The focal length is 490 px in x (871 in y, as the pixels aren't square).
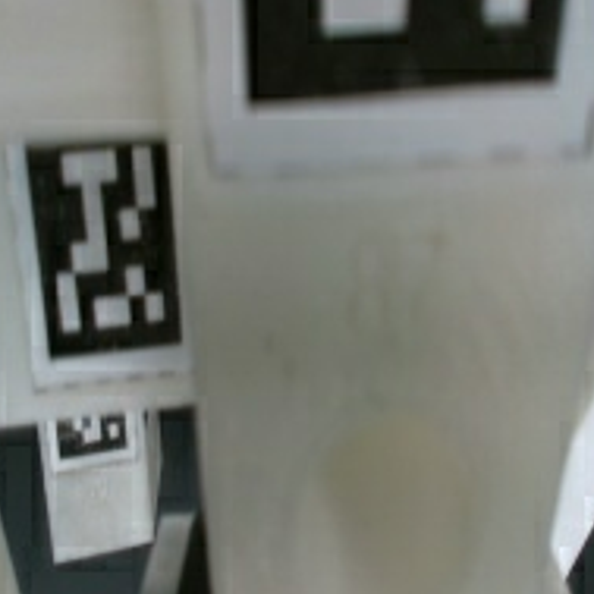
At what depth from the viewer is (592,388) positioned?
160 mm

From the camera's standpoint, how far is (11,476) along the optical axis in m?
0.189

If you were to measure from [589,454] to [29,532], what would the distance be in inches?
7.90

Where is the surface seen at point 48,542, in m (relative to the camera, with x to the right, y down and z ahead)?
(-0.094, 0.052, 0.193)

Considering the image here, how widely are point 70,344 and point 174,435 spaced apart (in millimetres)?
66

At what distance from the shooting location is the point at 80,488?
0.616 ft

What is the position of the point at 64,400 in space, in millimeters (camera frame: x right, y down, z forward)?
(-59, 15, 130)

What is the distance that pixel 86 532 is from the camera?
19.1cm

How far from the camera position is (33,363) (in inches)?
5.01

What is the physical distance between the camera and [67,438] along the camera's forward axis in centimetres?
18.4

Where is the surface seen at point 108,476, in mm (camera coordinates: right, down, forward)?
(-70, 37, 187)

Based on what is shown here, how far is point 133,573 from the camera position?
19.8 centimetres

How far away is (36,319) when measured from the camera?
12.5cm

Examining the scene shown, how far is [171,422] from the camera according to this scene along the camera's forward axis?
7.36 inches
